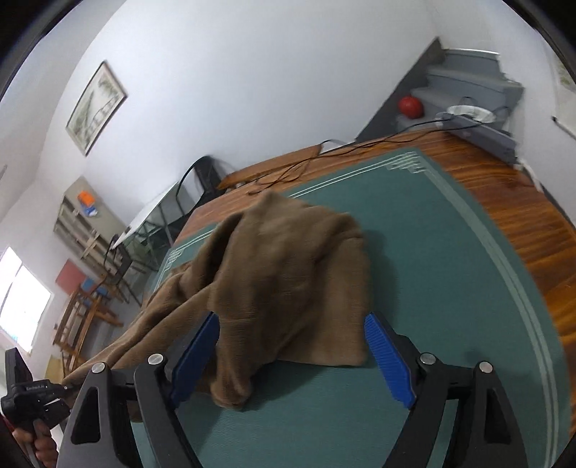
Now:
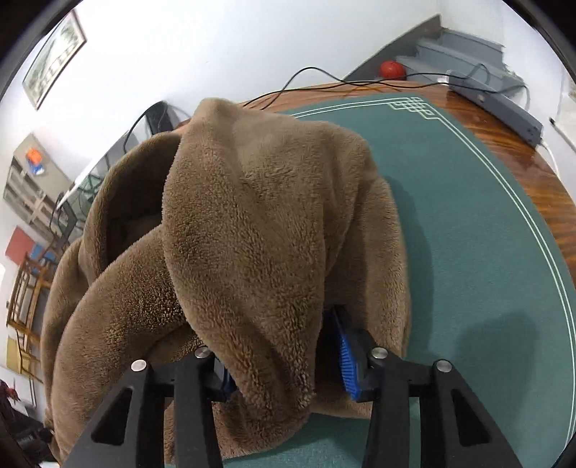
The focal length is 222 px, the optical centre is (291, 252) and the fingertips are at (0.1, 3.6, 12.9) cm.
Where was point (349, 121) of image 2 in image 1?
[357, 185]
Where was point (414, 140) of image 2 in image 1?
[402, 194]
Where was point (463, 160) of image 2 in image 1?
[436, 206]
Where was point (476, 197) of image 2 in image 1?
[440, 234]
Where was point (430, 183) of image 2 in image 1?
[405, 230]
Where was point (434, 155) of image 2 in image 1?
[413, 207]
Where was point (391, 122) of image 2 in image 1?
[386, 181]
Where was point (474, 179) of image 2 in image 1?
[441, 219]
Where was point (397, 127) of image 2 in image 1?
[391, 185]
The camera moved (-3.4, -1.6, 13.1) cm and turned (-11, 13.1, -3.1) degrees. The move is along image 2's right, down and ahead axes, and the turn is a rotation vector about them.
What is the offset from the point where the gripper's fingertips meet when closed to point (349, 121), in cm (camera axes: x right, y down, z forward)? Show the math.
In image 1: (357, 185)
Lens distortion: too large to triangulate
Depth by eye ≈ 25.7 cm
Right of the camera ≈ 7.8 cm
Down from the camera ≈ -17.8 cm
From the fingertips = (right, down, depth) − fingertips = (7.8, -17.8, 25.7) − (0.1, 3.6, 12.9) = (7.7, -21.4, 12.8) cm
Between the fingers? no
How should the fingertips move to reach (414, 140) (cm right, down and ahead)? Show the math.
In image 1: (402, 194)
Lens distortion: too large to triangulate
Depth by eye ≈ 20.8 cm
Right of the camera ≈ 14.5 cm
Down from the camera ≈ -13.2 cm
From the fingertips = (right, down, depth) − fingertips = (14.5, -13.2, 20.8) − (0.1, 3.6, 12.9) = (14.4, -16.8, 7.9) cm
Between the fingers? no
